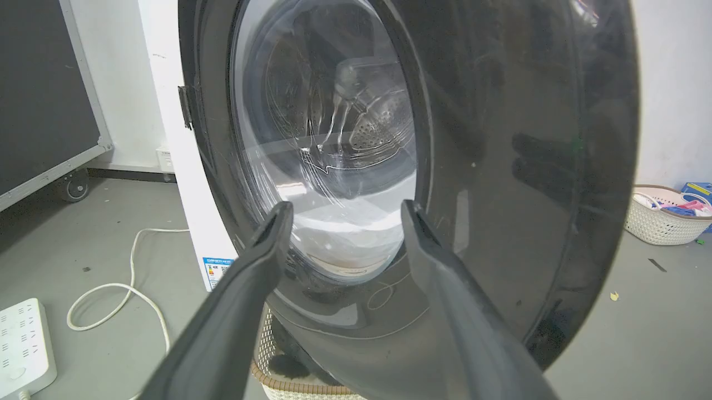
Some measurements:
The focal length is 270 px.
What is the depth value of the spot at pixel [209, 248]? Give it in centimetres. Digits only. 56.8
Is the spot at pixel [55, 187] farther from the camera than the spot at pixel [119, 261], or is it the other way around? spot at pixel [55, 187]
What's the depth to the spot at pixel [639, 327]? Give it in centimetres. Digits only. 66.2
i need the depth for the spot at pixel [132, 88]
Give it in centimetres. Digits only. 93.3
